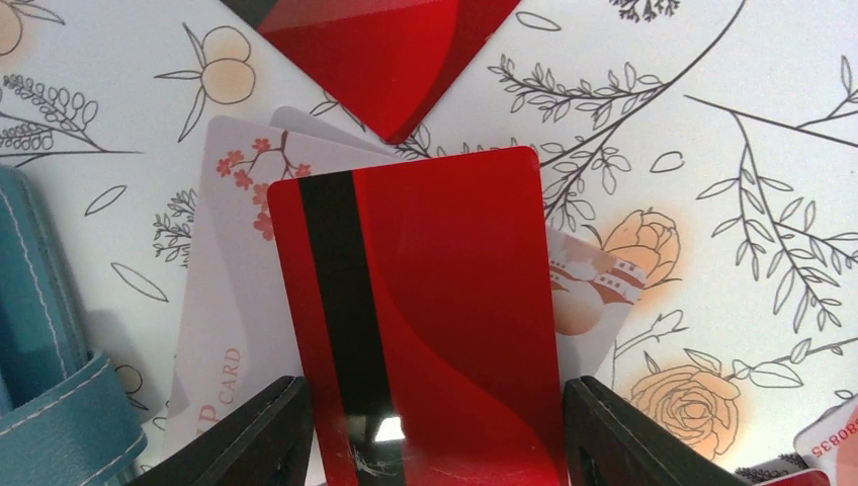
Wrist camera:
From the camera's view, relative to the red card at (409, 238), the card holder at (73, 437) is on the left.
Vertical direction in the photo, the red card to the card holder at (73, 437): down.
